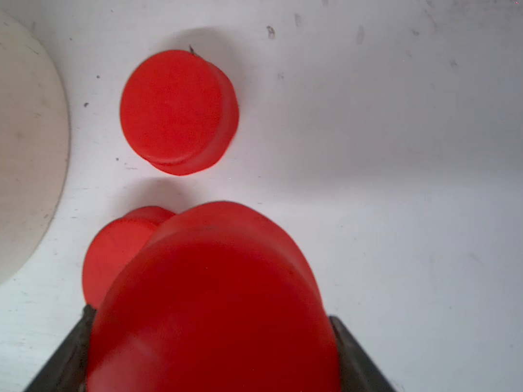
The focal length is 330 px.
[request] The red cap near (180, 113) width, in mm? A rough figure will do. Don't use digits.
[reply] Sixty-nine millimetres
